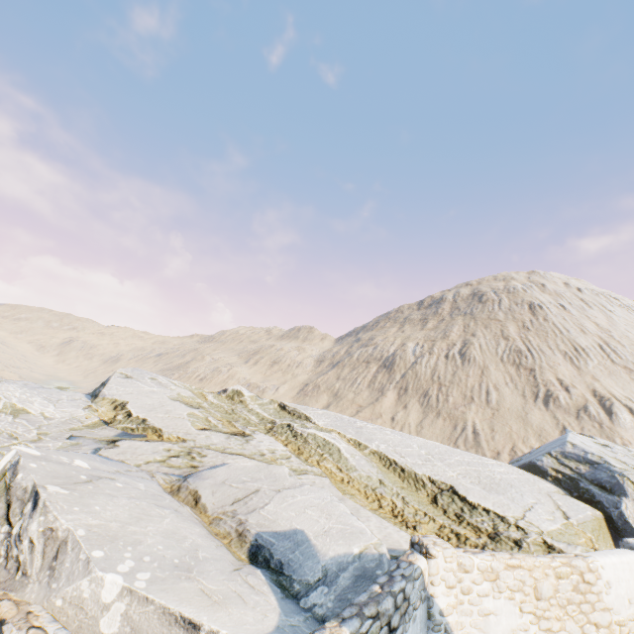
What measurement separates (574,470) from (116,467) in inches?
713

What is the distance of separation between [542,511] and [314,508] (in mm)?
9624

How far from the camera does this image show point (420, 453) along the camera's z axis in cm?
1327

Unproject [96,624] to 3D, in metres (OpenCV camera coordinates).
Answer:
(-2.68, 3.74, 3.86)

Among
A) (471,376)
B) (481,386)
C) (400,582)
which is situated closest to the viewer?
(400,582)

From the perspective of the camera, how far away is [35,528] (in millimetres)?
4242

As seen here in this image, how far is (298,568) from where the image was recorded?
562 cm

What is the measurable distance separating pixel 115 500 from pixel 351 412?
48049 millimetres

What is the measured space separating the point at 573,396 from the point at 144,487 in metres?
51.6

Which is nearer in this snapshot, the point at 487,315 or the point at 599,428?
the point at 599,428

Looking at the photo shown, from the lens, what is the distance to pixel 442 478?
1177cm

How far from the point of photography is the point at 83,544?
13.7 ft

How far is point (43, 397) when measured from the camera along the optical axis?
11.5 metres

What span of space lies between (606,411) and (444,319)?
38961mm

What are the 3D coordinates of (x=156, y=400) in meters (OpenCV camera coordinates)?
(-6.49, 3.38, 12.79)

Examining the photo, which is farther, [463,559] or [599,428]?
[599,428]

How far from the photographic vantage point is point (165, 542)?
4.97 metres

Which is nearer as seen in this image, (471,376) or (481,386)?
(481,386)

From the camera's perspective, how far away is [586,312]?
62.7 meters

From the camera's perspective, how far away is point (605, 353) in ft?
163

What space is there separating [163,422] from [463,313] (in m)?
73.7

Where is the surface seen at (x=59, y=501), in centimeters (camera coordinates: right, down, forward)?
(-368, 264, 454)

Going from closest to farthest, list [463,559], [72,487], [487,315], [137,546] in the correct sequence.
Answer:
[137,546]
[72,487]
[463,559]
[487,315]
